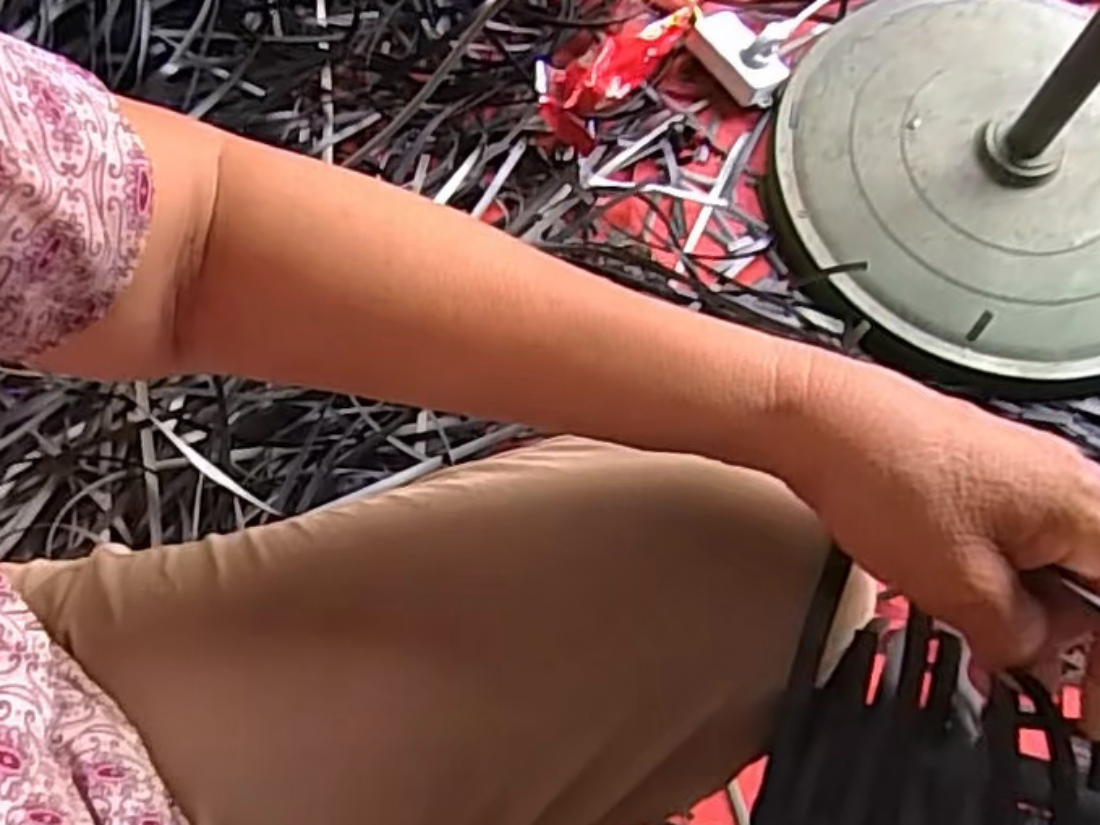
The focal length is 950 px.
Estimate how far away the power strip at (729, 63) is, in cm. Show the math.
Opposite edges: (696, 18), (773, 96)
True size ≈ 11.1 cm
Size in the image = √((773 − 696)² + (96 − 18)²) = 110 px
Depth = focal length × true size / size in the image = 950 × 11.1 / 110 = 95.9 cm
